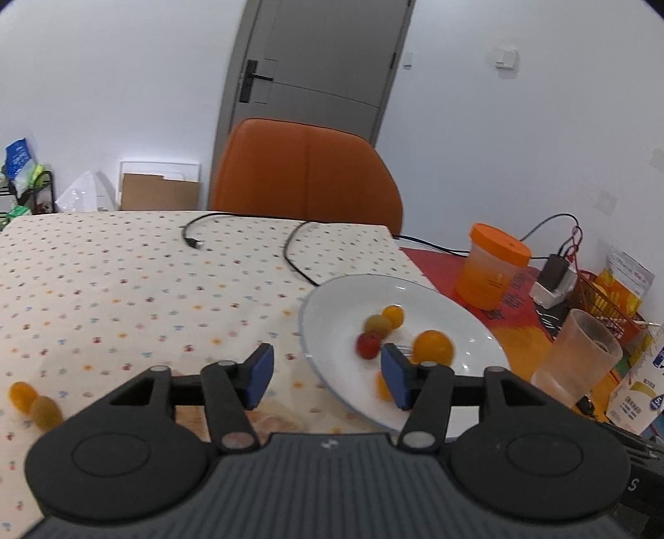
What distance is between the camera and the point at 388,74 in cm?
148.1

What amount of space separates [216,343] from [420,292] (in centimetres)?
23.0

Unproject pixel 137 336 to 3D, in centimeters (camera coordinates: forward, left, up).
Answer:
(23.4, 17.2, -5.3)

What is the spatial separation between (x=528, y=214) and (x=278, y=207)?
0.744 metres

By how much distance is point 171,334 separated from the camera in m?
0.248

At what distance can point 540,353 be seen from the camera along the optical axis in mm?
369

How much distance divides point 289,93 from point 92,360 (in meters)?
1.604

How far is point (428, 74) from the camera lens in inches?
47.67

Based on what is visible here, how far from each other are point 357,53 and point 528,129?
1.094 metres

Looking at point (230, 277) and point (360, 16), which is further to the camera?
point (360, 16)

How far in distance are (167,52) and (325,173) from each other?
4.191ft

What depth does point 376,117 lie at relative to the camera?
5.319 ft

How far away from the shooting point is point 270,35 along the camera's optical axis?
1.203 m

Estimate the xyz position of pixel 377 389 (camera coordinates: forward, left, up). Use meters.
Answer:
(0.247, -0.040, -0.096)

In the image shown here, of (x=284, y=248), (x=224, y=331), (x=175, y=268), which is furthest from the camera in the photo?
(x=284, y=248)

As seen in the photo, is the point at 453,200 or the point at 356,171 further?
the point at 453,200

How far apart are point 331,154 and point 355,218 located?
16.7cm

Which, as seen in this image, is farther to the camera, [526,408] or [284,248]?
[284,248]

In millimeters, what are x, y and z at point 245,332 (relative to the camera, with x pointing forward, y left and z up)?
(276, 78, -52)

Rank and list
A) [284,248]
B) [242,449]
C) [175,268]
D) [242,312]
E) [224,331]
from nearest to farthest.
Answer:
[242,449] → [224,331] → [242,312] → [175,268] → [284,248]

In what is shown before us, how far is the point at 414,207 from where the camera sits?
1.375 metres

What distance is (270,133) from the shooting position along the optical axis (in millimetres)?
588

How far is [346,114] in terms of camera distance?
1569 millimetres
